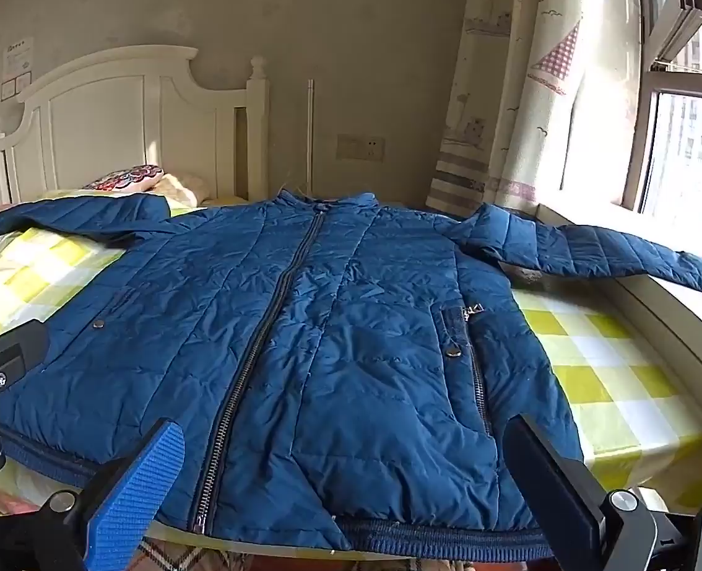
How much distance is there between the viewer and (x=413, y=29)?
1.157 metres

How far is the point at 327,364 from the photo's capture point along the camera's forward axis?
9.67 inches

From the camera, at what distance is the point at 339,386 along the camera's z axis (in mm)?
222

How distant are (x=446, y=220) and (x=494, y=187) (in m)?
0.255

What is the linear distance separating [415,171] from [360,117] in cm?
29.3

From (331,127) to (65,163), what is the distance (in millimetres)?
1205

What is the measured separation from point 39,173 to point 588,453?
2.099m

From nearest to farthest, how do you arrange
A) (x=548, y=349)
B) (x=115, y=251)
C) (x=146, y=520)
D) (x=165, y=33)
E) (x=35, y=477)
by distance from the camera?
(x=146, y=520) < (x=35, y=477) < (x=548, y=349) < (x=115, y=251) < (x=165, y=33)

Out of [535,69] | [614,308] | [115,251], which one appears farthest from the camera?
[535,69]

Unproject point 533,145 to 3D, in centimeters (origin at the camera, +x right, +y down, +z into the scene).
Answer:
(36.1, -28.3, 66.5)

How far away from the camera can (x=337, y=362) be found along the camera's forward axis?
24.9 centimetres

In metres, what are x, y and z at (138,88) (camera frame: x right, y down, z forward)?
(-0.831, -0.798, 1.203)

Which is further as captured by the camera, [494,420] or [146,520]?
[494,420]

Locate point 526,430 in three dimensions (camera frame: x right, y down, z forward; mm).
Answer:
(50, 40, 94)

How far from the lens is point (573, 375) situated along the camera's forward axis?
32.4cm

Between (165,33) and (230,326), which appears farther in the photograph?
(165,33)

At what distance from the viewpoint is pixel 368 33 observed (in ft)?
3.848

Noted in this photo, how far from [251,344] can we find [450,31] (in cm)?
138.8

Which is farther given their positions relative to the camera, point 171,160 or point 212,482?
point 171,160

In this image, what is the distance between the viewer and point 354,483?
0.176 m

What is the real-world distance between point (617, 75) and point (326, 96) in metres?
0.983

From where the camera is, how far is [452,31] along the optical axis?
1147 mm

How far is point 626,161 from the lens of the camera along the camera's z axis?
2.864 feet
